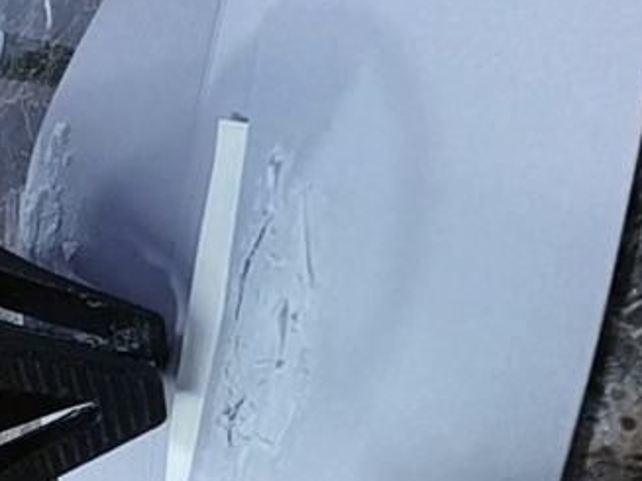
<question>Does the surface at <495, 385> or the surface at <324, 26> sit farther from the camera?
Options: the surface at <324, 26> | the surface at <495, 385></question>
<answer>the surface at <324, 26></answer>
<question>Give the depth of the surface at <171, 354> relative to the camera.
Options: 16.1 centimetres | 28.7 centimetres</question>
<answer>16.1 centimetres</answer>
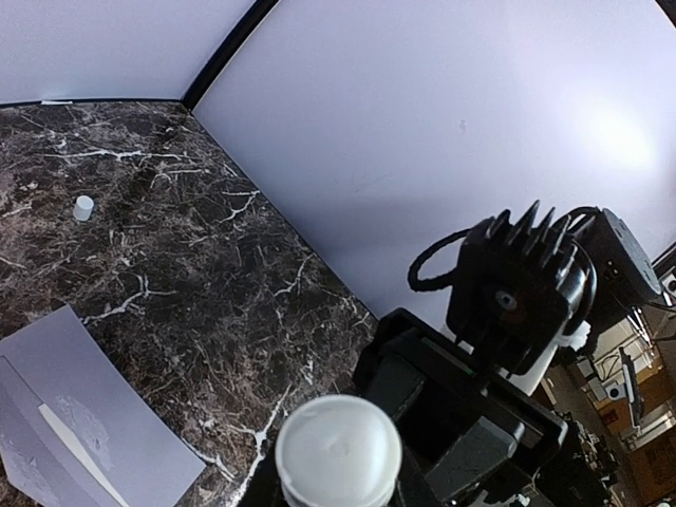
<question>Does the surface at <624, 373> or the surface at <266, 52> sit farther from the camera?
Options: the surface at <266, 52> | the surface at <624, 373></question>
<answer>the surface at <266, 52></answer>
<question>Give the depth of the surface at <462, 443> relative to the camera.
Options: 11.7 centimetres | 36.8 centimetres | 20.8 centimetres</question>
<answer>11.7 centimetres</answer>
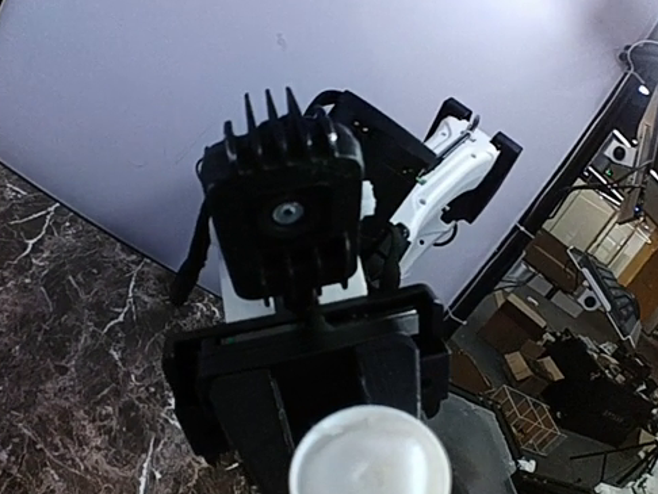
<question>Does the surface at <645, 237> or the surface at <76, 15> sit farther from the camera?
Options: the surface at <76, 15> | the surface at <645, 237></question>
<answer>the surface at <645, 237></answer>
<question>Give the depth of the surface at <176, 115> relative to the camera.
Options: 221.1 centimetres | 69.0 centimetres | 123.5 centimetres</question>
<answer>69.0 centimetres</answer>
